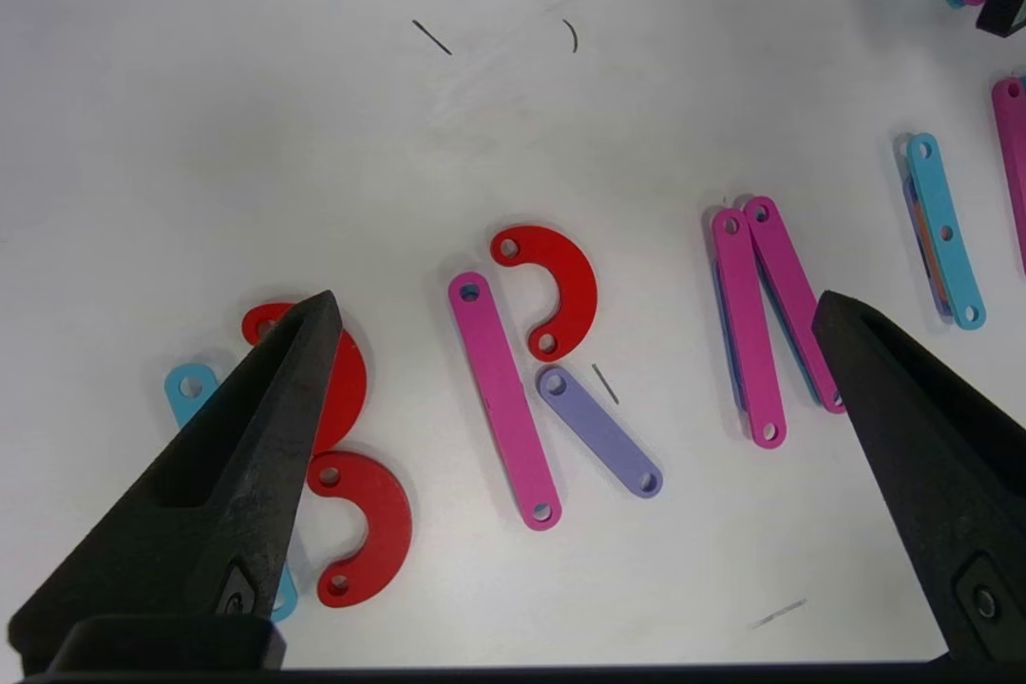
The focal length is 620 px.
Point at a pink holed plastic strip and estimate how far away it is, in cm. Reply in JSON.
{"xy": [521, 449], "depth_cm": 29.8}
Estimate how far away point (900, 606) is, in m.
0.362
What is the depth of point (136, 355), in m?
0.266
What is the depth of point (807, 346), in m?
0.335
